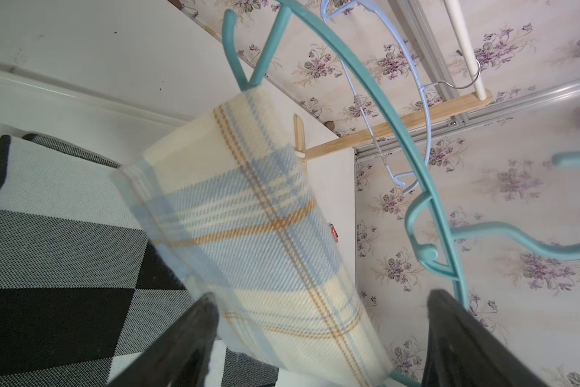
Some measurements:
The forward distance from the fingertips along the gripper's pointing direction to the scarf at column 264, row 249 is 7 cm.
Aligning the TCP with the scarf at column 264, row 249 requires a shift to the left.
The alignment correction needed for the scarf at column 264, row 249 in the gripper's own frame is 4 cm left and 4 cm down.
